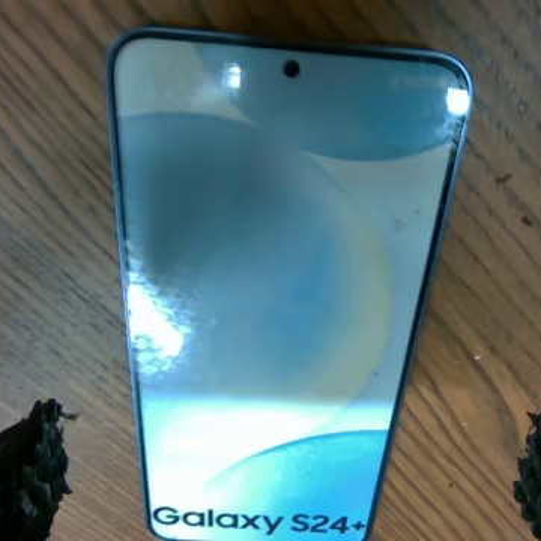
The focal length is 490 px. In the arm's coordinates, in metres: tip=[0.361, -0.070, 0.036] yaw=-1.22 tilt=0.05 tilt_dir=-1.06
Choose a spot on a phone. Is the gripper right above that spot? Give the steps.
Phone: pixel (287, 143)
Where the gripper would land: (290, 337)
Error right in the picture ≈ -0.001 m
Error up in the picture ≈ 0.050 m
Picture right, in the arm's axes = (cos(yaw), sin(yaw)) = (cos(-1.22), sin(-1.22)) = (0.344, -0.939)
Picture up, in the arm's axes = (-sin(yaw), cos(yaw)) = (0.939, 0.344)
Move = error right × picture right + error up × picture up = -0.001 × (0.344, -0.939) + 0.050 × (0.939, 0.344) = (0.047, 0.018) m
Target = tip + move = (0.361, -0.070) + (0.047, 0.018) = (0.408, -0.052) m
Distance to move = √(0.047² + 0.018²) = 0.050 m
Lined up (within 0.02 m)? 0.050 ≥ 0.02, so no
